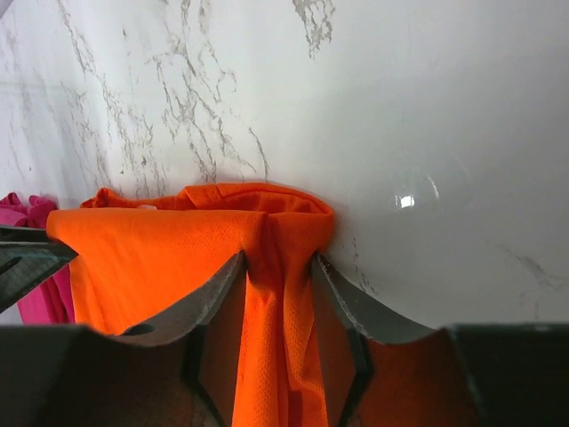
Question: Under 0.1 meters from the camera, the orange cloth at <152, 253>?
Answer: no

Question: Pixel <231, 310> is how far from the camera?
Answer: 0.106 meters

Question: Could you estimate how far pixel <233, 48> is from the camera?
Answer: 0.164 meters

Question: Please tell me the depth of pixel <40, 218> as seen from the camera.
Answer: 0.373 meters

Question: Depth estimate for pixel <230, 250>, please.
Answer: 0.162 meters

